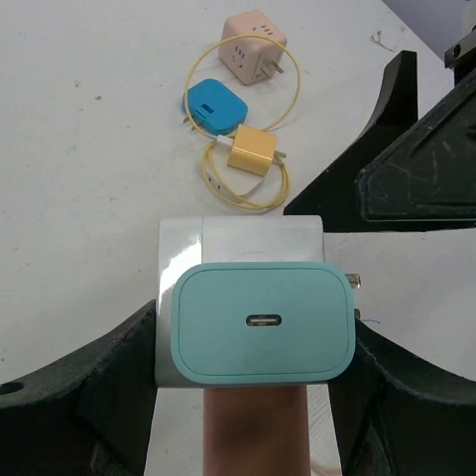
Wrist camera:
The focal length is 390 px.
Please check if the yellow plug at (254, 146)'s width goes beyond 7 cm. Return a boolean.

False

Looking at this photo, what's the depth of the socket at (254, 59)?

44.5 cm

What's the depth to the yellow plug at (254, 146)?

38.5 cm

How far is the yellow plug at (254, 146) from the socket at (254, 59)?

13.1 cm

